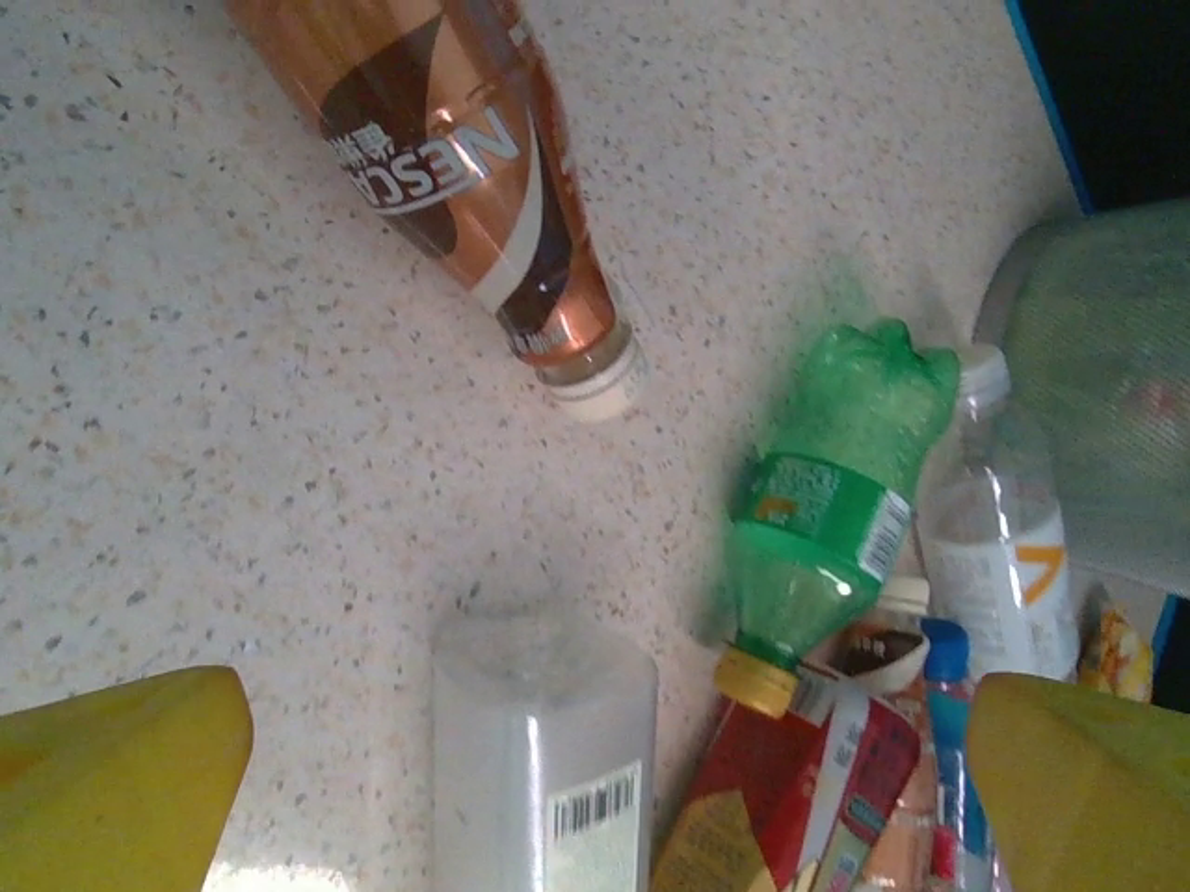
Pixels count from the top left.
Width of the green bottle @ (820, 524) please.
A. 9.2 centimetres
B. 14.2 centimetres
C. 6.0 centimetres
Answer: C. 6.0 centimetres
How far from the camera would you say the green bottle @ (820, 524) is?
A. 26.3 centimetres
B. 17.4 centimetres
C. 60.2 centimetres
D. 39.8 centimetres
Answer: A. 26.3 centimetres
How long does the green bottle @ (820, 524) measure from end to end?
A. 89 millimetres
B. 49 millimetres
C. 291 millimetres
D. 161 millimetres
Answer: D. 161 millimetres
